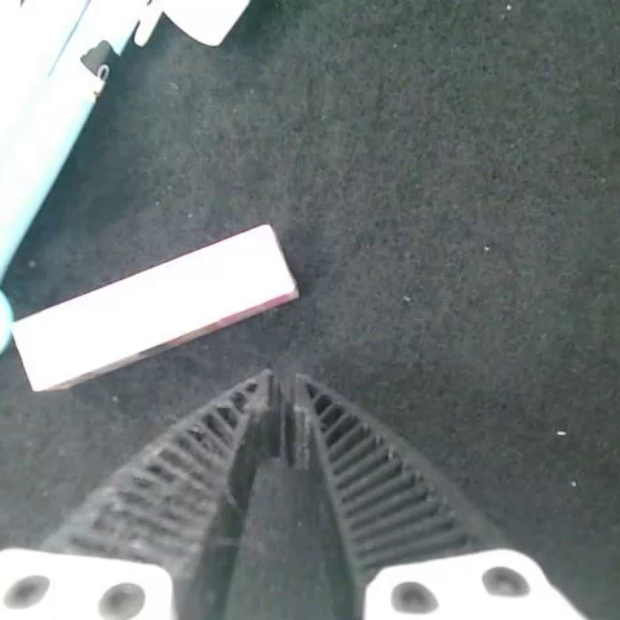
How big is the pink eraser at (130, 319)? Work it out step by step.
True size ≈ 7.7 cm
Edge pixels: (22, 361), (285, 259)
Apparent size = sqrt((285 - 22)^2 + (361 - 259)^2) = 282 px
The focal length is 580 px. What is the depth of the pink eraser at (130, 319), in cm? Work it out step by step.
Depth = focal length * true size / apparent size = 580 * 7.7 / 282 = 15.8 cm
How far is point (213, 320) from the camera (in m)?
0.16
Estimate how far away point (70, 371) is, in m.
0.16
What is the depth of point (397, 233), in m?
0.17
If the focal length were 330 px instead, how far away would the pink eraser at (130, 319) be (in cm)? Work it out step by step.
Depth = focal length * true size / apparent size = 330 * 7.7 / 282 = 9.0 cm
